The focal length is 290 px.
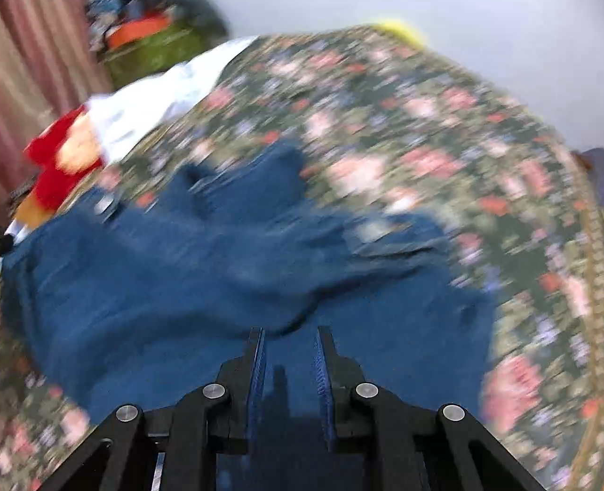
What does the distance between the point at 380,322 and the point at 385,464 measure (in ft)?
0.475

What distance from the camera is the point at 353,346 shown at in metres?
0.179

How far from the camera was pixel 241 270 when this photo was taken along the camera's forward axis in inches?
9.04

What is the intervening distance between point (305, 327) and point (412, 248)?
9.7 cm

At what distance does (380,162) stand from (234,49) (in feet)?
1.797

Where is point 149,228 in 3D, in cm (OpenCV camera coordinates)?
(-15.8, -2.0, 27.1)

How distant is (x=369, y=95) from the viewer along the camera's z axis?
17.09 inches

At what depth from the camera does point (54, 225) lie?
0.255m

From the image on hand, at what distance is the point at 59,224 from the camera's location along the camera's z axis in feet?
0.846

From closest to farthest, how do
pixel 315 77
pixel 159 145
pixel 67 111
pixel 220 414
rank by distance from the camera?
pixel 220 414, pixel 159 145, pixel 315 77, pixel 67 111

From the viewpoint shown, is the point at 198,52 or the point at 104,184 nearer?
the point at 104,184

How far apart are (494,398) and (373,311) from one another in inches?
4.70

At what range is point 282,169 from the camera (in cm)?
24.1

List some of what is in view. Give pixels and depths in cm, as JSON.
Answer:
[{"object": "jeans", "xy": [217, 280], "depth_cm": 24.1}]

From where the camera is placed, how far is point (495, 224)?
215 millimetres

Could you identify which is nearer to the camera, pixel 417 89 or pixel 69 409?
pixel 69 409

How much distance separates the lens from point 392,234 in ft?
0.698

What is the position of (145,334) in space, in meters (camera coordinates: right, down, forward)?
(-0.134, 0.075, 0.212)
